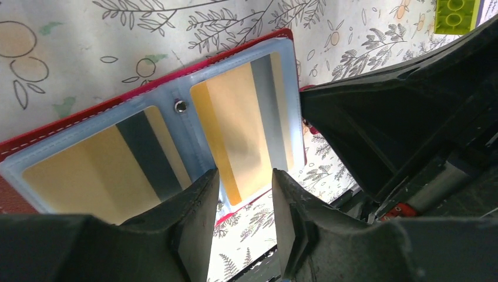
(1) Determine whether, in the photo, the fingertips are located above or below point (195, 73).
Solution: below
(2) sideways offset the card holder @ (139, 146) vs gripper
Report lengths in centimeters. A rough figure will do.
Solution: left by 5 cm
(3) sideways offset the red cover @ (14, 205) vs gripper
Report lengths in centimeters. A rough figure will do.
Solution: left by 9 cm
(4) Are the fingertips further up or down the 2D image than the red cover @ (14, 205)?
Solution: up
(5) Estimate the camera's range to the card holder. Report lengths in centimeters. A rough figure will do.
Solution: 11 cm
